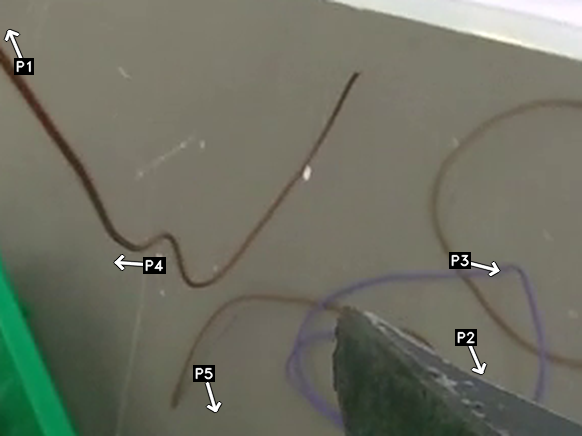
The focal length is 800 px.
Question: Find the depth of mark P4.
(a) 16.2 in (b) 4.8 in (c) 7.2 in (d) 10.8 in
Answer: a

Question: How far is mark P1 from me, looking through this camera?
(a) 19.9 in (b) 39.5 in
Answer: a

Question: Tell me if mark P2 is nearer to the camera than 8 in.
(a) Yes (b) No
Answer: b

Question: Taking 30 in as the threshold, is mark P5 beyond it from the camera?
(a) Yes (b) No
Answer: b

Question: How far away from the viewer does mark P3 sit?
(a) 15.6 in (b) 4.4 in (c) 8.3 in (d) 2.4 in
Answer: a

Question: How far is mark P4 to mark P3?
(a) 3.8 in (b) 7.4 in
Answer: b

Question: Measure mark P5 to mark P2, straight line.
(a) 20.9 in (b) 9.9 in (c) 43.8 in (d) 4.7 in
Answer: d

